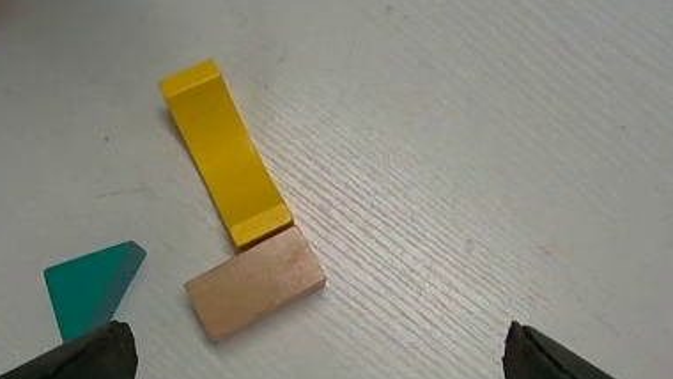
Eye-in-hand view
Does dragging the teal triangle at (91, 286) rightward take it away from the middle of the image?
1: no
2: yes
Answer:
1: no
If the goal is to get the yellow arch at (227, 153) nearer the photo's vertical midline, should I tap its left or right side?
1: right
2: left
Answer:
2: left
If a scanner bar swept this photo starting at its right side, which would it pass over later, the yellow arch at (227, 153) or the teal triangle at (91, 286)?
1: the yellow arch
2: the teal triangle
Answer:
2: the teal triangle
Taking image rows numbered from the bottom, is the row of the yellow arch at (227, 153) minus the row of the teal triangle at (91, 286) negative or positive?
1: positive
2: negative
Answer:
1: positive
